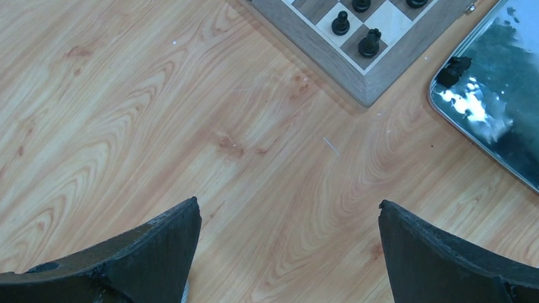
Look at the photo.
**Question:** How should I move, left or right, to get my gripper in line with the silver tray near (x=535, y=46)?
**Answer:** right

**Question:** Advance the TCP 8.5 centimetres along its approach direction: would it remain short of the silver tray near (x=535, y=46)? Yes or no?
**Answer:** yes

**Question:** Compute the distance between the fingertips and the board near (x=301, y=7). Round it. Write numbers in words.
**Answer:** twenty-two centimetres

